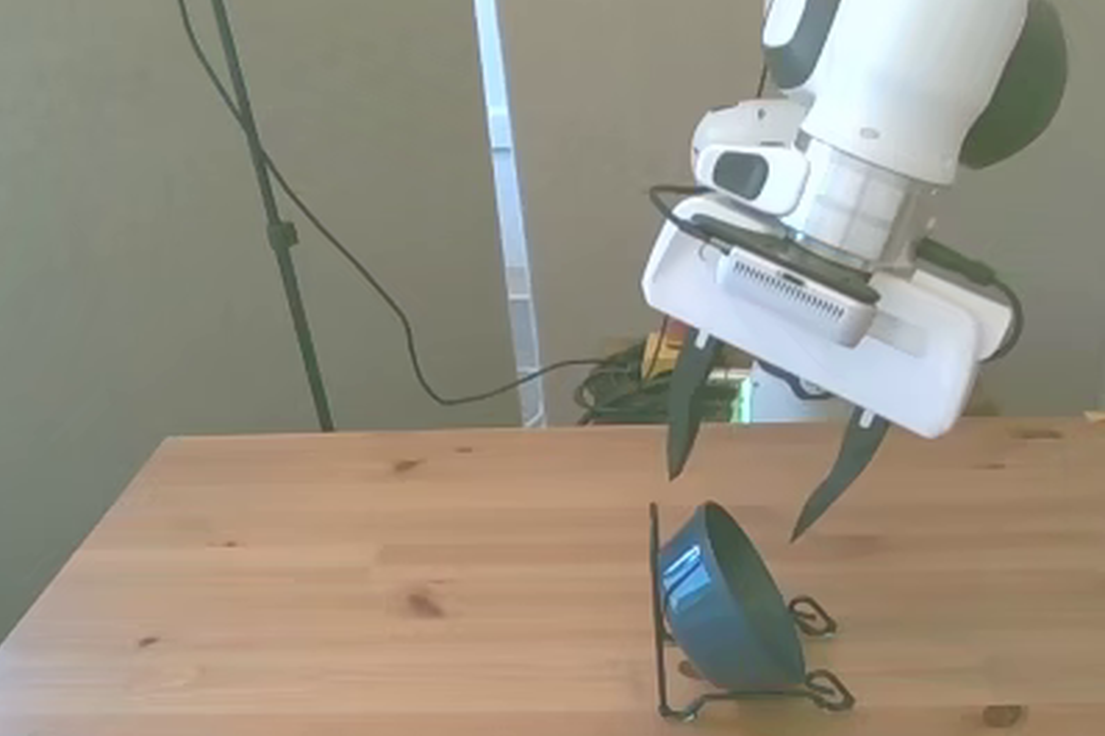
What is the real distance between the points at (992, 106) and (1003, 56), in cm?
8.9
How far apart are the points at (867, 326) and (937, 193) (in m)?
0.078
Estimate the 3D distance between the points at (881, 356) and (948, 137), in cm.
11.7
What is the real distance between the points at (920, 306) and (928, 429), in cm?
6.7
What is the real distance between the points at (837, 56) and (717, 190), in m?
0.091
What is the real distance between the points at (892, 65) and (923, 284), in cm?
11.3
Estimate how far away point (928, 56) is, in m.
0.521
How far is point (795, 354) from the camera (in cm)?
61.8
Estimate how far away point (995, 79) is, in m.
0.542
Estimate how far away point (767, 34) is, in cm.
62.0
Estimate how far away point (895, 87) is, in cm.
53.0
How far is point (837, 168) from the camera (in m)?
0.553
